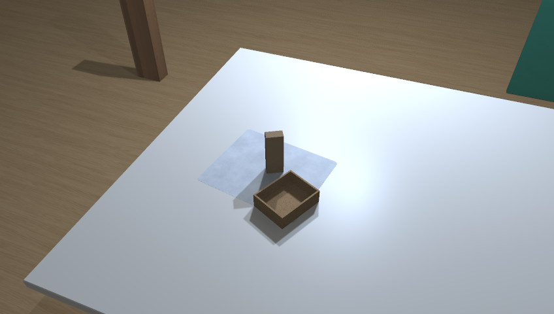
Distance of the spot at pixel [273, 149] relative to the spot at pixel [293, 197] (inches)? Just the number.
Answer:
5.5
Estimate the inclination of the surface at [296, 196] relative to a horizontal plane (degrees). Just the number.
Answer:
0
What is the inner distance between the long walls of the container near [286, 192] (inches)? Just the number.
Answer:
3.9
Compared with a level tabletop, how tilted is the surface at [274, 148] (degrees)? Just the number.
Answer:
90
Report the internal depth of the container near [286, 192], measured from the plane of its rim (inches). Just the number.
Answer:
1.5
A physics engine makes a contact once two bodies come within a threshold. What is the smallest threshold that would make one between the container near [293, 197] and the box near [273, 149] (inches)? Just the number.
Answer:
1.5
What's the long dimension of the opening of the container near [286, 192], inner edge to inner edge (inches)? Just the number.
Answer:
4.9
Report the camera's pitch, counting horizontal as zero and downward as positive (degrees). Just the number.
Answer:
42
